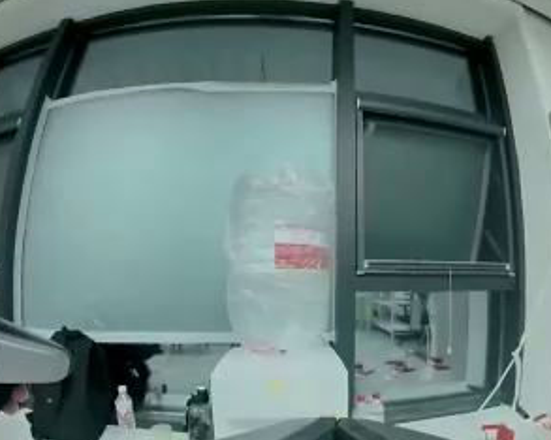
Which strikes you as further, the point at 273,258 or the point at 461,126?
the point at 461,126

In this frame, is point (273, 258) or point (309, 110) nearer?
point (273, 258)

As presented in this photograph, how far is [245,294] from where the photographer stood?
0.637 meters

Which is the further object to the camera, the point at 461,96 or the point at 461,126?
the point at 461,96

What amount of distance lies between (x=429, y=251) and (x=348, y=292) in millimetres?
503

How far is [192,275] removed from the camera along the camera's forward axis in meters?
1.270

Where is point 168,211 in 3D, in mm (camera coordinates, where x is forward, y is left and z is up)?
(1335, 494, 47)

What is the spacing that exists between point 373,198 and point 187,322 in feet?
3.378

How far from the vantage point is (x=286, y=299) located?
2.002 feet

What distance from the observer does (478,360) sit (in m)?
1.204

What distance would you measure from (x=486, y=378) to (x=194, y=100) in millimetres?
2174

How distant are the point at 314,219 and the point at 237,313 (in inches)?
11.22

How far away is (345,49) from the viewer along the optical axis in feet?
4.551

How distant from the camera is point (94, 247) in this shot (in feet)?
4.344

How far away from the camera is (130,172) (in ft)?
4.557

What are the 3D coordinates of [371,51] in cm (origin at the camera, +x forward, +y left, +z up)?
(153.6, -51.1, 100.3)

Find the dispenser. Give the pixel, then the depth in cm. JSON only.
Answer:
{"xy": [281, 384], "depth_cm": 54.0}

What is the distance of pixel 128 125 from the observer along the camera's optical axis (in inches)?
57.02
